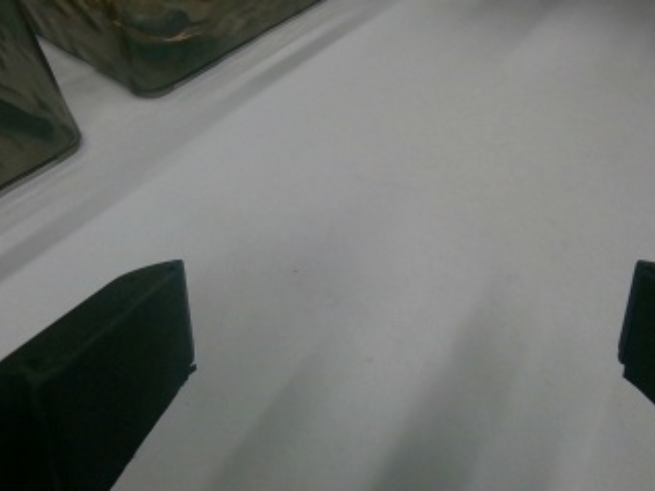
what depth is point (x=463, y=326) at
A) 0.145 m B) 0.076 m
A
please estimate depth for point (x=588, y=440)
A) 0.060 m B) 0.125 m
B
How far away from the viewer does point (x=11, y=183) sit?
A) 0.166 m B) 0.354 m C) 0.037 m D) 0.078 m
A
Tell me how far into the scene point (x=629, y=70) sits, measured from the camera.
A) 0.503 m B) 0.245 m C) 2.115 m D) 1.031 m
B
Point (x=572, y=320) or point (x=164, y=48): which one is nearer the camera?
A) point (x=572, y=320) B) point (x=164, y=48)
A
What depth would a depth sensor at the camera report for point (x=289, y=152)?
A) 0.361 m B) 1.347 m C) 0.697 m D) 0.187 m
D
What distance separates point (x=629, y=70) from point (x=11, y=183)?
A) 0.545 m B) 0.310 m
B
